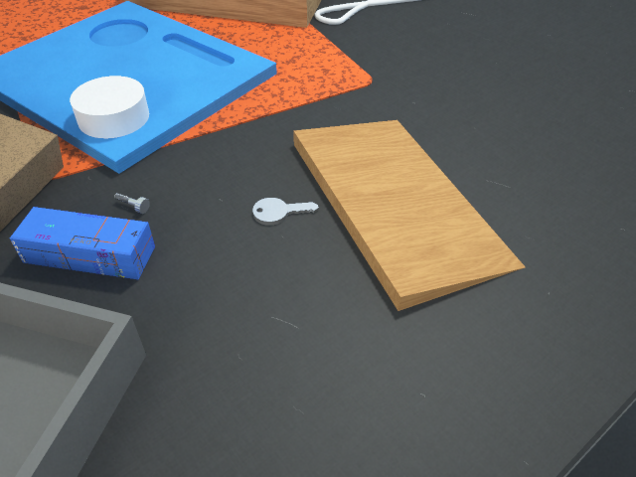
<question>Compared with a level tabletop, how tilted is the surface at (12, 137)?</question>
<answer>Approx. 10 degrees.</answer>
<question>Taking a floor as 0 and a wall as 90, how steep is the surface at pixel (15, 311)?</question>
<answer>Approx. 90 degrees.</answer>
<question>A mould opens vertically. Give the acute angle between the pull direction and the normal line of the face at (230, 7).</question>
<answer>Approx. 90 degrees.</answer>
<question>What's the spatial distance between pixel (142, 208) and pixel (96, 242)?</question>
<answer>Approx. 1.9 in.</answer>
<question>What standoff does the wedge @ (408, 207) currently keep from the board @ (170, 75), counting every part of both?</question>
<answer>Approx. 2.7 in.</answer>
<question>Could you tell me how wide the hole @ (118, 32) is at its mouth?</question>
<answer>Approx. 1.9 in.</answer>
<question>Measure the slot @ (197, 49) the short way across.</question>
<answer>Approx. 0.7 in.</answer>
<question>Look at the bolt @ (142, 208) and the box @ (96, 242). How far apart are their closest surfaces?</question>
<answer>Approx. 0.9 in.</answer>
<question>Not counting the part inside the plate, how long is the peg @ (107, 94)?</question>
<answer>Approx. 0.7 in.</answer>
